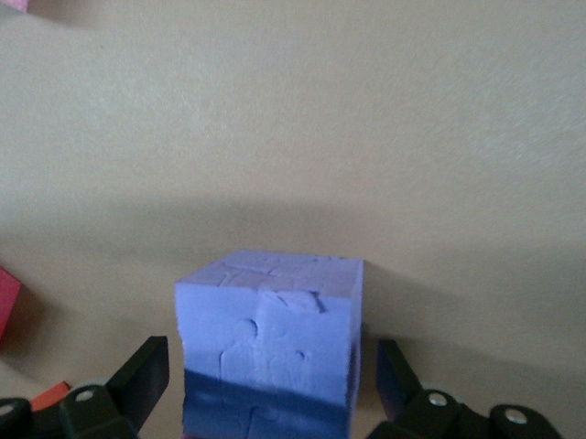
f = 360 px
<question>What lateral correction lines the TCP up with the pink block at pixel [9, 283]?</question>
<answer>161 millimeters to the left</answer>
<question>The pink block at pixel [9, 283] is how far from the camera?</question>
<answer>approx. 211 millimeters</answer>
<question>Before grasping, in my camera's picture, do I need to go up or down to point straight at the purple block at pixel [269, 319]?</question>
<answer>up</answer>
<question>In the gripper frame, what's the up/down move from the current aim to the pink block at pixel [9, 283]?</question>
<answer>22 millimeters up</answer>
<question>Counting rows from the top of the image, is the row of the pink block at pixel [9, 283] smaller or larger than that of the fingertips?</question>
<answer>smaller</answer>
